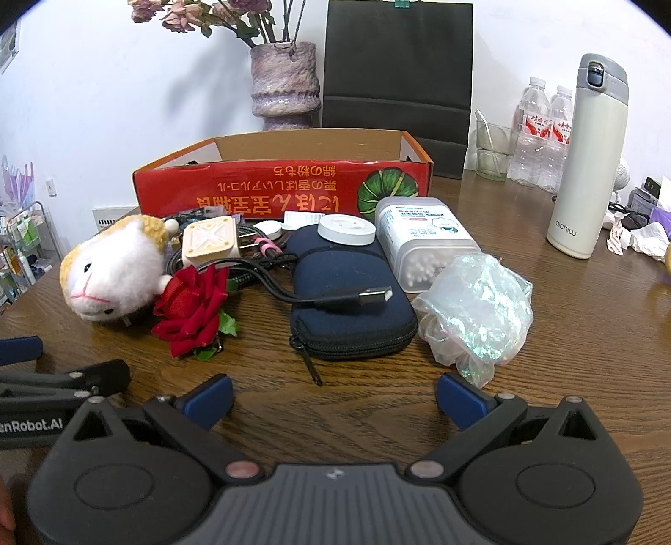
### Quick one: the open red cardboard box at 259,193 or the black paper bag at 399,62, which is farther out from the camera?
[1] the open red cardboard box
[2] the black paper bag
[2] the black paper bag

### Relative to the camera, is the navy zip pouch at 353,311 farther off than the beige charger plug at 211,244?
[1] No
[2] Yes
[1] No

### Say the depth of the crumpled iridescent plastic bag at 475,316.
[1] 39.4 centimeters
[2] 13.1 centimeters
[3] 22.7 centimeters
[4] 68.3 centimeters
[2] 13.1 centimeters

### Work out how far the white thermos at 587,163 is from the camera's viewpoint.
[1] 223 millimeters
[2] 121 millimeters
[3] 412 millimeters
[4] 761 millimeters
[1] 223 millimeters

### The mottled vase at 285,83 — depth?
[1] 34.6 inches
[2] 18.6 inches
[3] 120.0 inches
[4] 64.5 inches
[2] 18.6 inches

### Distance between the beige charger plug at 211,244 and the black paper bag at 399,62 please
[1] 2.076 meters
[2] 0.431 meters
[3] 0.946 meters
[2] 0.431 meters

